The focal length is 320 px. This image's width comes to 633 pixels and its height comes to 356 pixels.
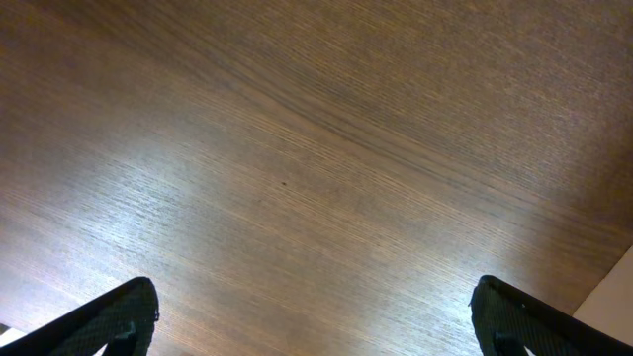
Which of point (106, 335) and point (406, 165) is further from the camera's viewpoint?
point (406, 165)

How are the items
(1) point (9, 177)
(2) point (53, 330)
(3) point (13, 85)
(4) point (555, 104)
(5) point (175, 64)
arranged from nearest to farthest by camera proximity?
(2) point (53, 330) → (4) point (555, 104) → (5) point (175, 64) → (3) point (13, 85) → (1) point (9, 177)

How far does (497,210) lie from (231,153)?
0.225 metres

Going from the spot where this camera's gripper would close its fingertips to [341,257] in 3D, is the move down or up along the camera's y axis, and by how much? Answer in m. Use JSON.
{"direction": "down", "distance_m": 0.039}

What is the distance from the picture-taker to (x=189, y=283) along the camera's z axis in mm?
331

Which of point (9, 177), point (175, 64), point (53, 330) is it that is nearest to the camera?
point (53, 330)

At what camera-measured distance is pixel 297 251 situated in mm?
300

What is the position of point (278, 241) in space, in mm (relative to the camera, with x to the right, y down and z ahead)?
(-37, 58, 299)

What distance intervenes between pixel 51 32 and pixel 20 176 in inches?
5.94

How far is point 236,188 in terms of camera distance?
0.938 feet

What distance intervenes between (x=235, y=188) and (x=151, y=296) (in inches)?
7.72

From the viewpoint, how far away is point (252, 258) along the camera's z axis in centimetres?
30.9

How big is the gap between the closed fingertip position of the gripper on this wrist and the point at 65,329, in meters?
0.059

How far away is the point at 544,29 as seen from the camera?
21.4 centimetres

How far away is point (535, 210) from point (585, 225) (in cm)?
4.1

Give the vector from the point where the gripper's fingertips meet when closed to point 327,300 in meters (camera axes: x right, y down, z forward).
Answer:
(0.010, 0.085, 0.218)

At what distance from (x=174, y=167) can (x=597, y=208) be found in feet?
1.154

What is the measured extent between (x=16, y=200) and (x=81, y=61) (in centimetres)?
17.4

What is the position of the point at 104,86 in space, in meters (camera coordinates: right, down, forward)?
(-0.183, -0.079, 0.271)

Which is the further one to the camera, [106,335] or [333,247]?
[333,247]

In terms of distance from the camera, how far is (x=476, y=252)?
275mm

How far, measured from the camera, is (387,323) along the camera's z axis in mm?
314

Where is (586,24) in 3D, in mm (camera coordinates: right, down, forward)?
(177, -102, 210)

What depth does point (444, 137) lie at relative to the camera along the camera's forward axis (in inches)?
9.71

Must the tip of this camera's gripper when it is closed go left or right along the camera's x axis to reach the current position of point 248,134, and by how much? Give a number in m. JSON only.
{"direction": "left", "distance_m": 0.057}

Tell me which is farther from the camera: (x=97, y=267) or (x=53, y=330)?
(x=97, y=267)

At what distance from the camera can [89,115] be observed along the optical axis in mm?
282
